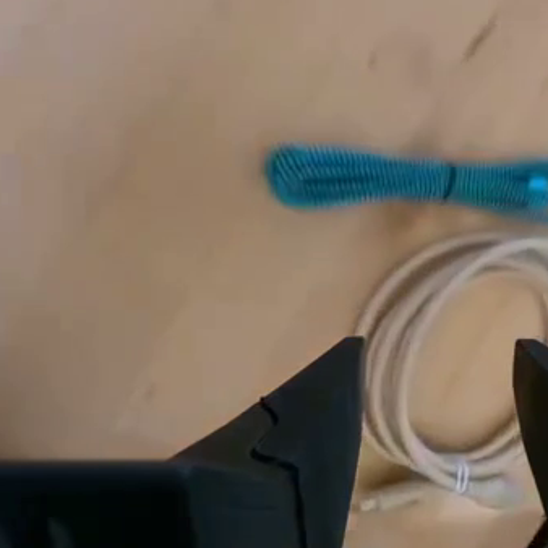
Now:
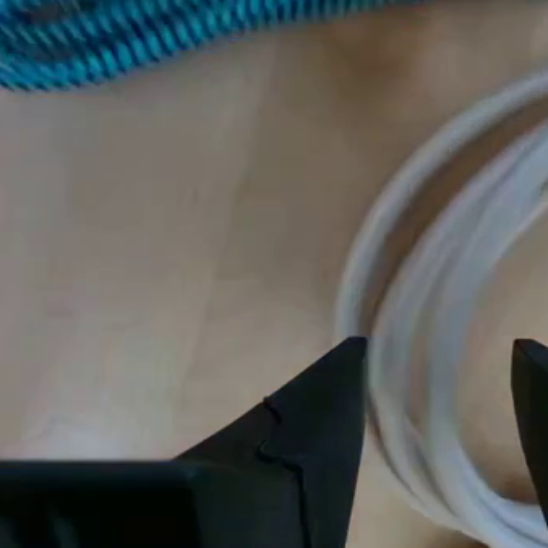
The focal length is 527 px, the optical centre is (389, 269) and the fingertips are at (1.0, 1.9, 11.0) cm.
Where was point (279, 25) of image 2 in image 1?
[377, 202]
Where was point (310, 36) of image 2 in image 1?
[383, 208]
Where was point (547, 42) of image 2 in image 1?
[465, 225]
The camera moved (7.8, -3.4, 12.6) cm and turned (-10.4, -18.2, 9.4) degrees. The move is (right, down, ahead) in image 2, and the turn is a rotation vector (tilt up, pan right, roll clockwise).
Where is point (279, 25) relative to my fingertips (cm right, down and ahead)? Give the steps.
Match in image 1: (377, 202)
Lens distortion: small
Corrected for the turn = (377, 202) rotated by (10.4, 18.2, -9.4) degrees = (531, 85)
Parallax in x = 531 − 279 = 252 px
Pixels from centre = 531 − 389 = 142 px
Depth = (focal length × move right − pixels from centre × move ahead) / parallax = (527 × 7.8 − 142 × 12.6) / 252 = (4110.6 − 1789.2) / 252 = 2321.4 / 252 = 9.2 cm
Right of the camera = (x − centre x) × depth / focal length = (279 − 389) × 9.2 / 527 = -1.9 cm
Down from the camera = (y − centre y) × depth / focal length = (25 − 269) × 9.2 / 527 = -4.3 cm
From the fingertips = (right, down, depth) − fingertips = (-1.9, -4.3, 9.2) − (1.0, 1.9, 11.0) = (-2.9, -6.2, -1.8) cm
Between the fingers? no
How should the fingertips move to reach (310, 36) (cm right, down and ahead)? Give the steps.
Match in image 1: (383, 208)
Lens distortion: small
Corrected for the turn = (383, 208) rotated by (10.4, 18.2, -9.4) degrees = (539, 90)
Parallax in x = 539 − 310 = 229 px
Pixels from centre = 539 − 389 = 150 px
Depth = (focal length × move right − pixels from centre × move ahead) / parallax = (527 × 7.8 − 150 × 12.6) / 229 = (4110.6 − 1890) / 229 = 2220.6 / 229 = 9.7 cm
Right of the camera = (x − centre x) × depth / focal length = (310 − 389) × 9.7 / 527 = -1.5 cm
Down from the camera = (y − centre y) × depth / focal length = (36 − 269) × 9.7 / 527 = -4.3 cm
From the fingertips = (right, down, depth) − fingertips = (-1.5, -4.3, 9.7) − (1.0, 1.9, 11.0) = (-2.5, -6.2, -1.3) cm
Between the fingers? no
